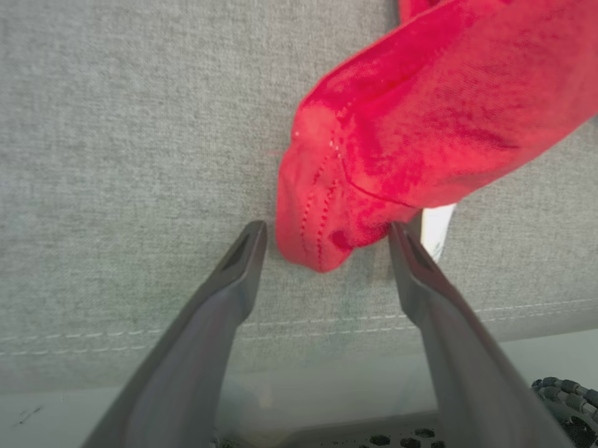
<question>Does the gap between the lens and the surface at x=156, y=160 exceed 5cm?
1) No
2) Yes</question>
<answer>2)</answer>
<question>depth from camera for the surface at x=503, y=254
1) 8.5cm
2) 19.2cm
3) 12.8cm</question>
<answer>3)</answer>
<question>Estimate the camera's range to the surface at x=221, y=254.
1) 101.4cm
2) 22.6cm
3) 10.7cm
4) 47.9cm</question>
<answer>3)</answer>
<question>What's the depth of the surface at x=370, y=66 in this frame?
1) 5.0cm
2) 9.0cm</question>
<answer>2)</answer>
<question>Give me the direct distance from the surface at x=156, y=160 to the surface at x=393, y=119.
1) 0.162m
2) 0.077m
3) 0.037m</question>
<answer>2)</answer>
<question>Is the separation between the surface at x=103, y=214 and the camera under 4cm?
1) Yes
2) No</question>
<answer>2)</answer>
